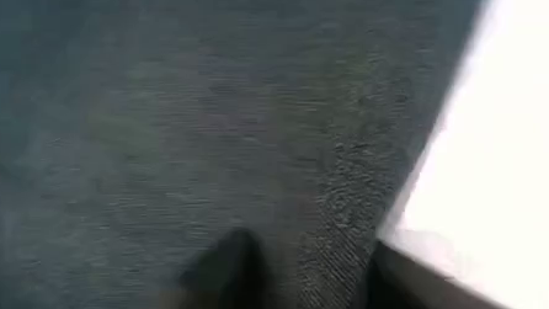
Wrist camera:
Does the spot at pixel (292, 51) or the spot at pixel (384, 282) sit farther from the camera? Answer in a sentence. Checking the spot at pixel (292, 51) against the spot at pixel (384, 282), the farther from the camera turns out to be the spot at pixel (292, 51).
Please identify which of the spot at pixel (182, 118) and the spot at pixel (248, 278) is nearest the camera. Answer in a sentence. Between the spot at pixel (182, 118) and the spot at pixel (248, 278), the one more in the foreground is the spot at pixel (248, 278).
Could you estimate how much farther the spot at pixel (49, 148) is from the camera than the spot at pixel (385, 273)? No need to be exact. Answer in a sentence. The distance from the camera to the spot at pixel (49, 148) exceeds that to the spot at pixel (385, 273) by 39 mm.
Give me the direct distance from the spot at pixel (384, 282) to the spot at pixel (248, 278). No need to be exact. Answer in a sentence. Between the spot at pixel (384, 282) and the spot at pixel (248, 278), the distance is 31 mm.
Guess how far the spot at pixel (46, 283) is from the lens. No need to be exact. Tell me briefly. The depth of the spot at pixel (46, 283) is 107 mm.
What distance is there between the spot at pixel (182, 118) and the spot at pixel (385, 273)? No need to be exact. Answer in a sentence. The 3D distance between the spot at pixel (182, 118) and the spot at pixel (385, 273) comes to 68 mm.
